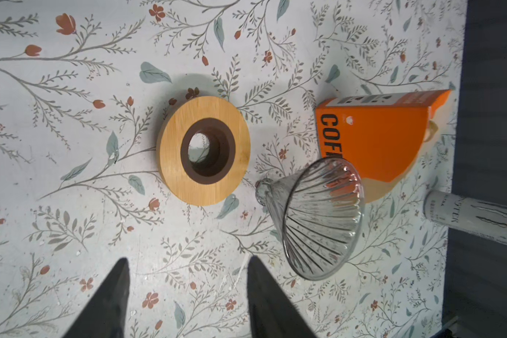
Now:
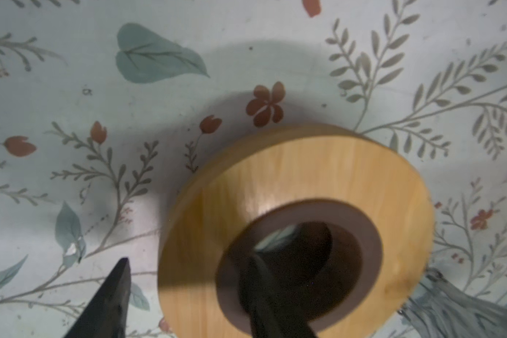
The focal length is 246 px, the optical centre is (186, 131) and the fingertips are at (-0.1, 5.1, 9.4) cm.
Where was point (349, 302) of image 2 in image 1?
[227, 165]
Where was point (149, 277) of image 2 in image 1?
[145, 174]
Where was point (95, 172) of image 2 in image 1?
[127, 118]
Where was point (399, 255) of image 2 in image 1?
[240, 143]
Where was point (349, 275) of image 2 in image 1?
[226, 155]
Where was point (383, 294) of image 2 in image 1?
[238, 162]
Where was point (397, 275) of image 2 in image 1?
[242, 153]
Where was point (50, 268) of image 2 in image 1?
[101, 166]
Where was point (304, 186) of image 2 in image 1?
[205, 113]
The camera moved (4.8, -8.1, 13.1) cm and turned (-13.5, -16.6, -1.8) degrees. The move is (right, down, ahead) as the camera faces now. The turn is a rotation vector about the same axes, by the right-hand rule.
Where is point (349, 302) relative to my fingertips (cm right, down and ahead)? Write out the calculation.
Same point in image 1: (227, 165)
Lens distortion: small
Without the rotation = (227, 165) rotated by (13.5, 16.6, 1.8) degrees = (306, 109)
Shift in y = 109 - 302 = -193 px
Pixels from centre = 109 - 131 = -22 px
Depth = (focal length · move down - pixels from centre · move ahead) / shift = (246 · (-8.1) - (-22) · 13.1) / (-193) = (-1992.6 - (-288.2)) / (-193) = -1704.4 / (-193) = 8.8 cm
Right of the camera ≈ 5.8 cm
Down from the camera ≈ 5.7 cm
From the fingertips = (right, down, depth) - fingertips = (5.8, 5.7, 8.8) - (-0.1, 5.1, 9.4) = (5.9, 0.6, -0.6) cm
Between the fingers? no
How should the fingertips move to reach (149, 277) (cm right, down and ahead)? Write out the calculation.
Same point in image 1: (145, 174)
Lens distortion: small
Without the rotation = (145, 174) rotated by (13.5, 16.6, 1.8) degrees = (217, 115)
Shift in y = 115 - 277 = -162 px
Pixels from centre = 115 - 131 = -16 px
Depth = (focal length · move down - pixels from centre · move ahead) / shift = (246 · (-8.1) - (-16) · 13.1) / (-162) = (-1992.6 - (-209.6)) / (-162) = -1783 / (-162) = 11.0 cm
Right of the camera ≈ -1.7 cm
Down from the camera ≈ 6.1 cm
From the fingertips = (right, down, depth) - fingertips = (-1.7, 6.1, 11.0) - (-0.1, 5.1, 9.4) = (-1.6, 1.0, 1.6) cm
Between the fingers? maybe
